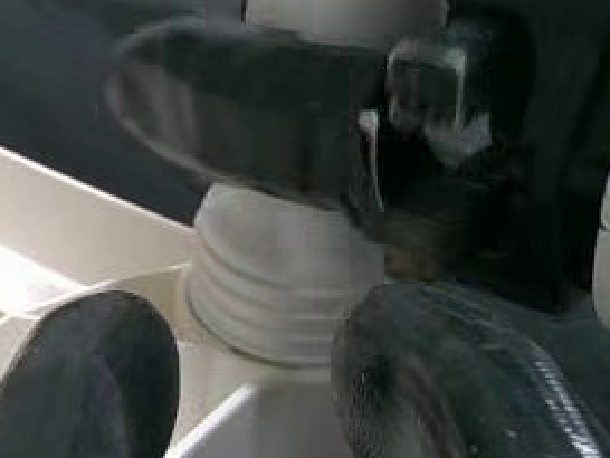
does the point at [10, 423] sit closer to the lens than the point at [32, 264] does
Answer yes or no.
yes
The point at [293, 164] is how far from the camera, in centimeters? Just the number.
13.9
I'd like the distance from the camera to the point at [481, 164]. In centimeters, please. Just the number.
13.2
